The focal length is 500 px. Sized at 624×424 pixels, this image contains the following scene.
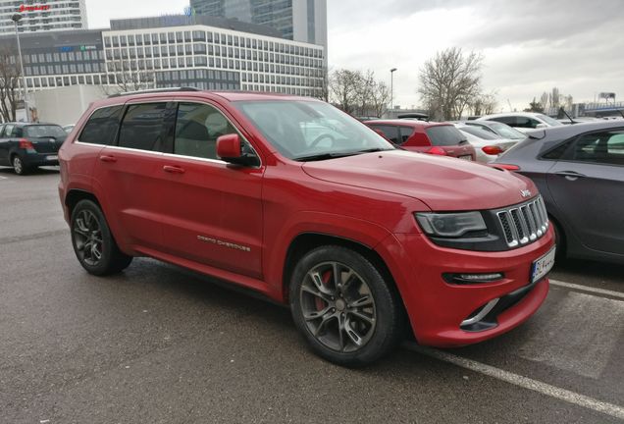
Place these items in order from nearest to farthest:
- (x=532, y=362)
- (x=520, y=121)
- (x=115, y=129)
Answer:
1. (x=532, y=362)
2. (x=115, y=129)
3. (x=520, y=121)

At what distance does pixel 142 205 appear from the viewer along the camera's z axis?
437 centimetres

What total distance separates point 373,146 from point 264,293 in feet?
4.90

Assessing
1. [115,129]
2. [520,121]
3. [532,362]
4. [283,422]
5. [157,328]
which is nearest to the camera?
[283,422]

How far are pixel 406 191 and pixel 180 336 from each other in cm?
203

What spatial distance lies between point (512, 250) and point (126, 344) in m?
2.69

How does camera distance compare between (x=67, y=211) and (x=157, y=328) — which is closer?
(x=157, y=328)

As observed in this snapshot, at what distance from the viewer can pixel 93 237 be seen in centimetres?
505

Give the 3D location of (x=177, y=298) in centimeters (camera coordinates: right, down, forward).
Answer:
(-122, 79, 454)

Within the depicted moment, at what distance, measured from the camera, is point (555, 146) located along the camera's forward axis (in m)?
5.11

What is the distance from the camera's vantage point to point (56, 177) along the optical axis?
52.0 ft

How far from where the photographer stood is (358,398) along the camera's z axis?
2.86 m

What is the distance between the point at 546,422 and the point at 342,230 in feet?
4.87

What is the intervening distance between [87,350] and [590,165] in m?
4.67

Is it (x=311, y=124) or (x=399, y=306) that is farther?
(x=311, y=124)

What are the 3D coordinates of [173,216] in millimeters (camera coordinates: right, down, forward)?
(-1142, 36, 4113)

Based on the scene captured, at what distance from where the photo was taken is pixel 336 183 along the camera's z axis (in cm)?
312

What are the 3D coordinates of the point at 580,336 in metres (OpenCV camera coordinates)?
(1.95, 0.90, 3.63)

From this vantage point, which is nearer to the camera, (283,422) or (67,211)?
(283,422)

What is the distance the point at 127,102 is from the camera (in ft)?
15.7

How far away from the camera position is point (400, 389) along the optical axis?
9.73 ft

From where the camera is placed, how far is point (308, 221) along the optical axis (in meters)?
3.15

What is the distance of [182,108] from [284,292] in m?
1.84
